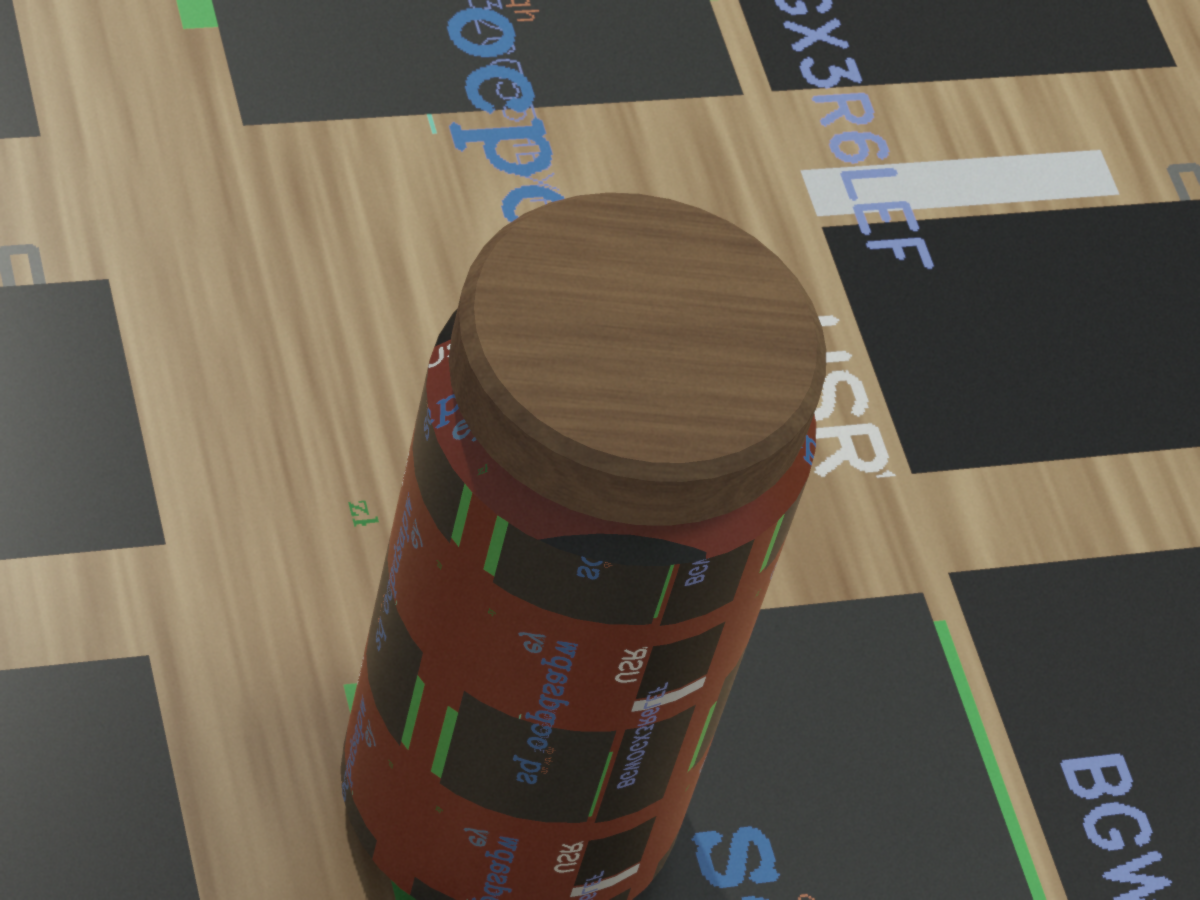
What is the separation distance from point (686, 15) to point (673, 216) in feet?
0.761

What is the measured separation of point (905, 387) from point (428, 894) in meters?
0.167

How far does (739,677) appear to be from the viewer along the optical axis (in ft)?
2.262

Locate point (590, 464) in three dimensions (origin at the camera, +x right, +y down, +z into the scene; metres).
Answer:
(-0.001, 0.002, 0.541)

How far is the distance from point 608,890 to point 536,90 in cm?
20.7

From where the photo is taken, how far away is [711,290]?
0.565m

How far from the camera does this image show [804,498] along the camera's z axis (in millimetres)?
719

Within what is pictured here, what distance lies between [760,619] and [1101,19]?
0.642 feet

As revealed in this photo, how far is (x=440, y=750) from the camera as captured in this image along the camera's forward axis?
60.6 cm

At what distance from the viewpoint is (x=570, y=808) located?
1.996 feet

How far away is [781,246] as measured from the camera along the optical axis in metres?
0.760

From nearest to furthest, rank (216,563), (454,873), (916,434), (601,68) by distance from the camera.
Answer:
(454,873) < (216,563) < (916,434) < (601,68)

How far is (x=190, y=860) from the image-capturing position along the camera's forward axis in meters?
0.644

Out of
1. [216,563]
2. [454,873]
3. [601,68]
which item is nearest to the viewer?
[454,873]

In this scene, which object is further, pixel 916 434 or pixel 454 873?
pixel 916 434

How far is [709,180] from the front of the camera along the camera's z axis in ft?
2.519

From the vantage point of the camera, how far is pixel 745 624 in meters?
0.590

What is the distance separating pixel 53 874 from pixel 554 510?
0.138 m

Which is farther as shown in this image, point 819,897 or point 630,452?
point 819,897

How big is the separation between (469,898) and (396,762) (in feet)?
0.101

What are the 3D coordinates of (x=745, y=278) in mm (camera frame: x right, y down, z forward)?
(23, -27, 567)

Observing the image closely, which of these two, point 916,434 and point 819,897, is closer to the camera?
point 819,897

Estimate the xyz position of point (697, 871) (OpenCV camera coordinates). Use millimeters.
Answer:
(18, 77, 661)
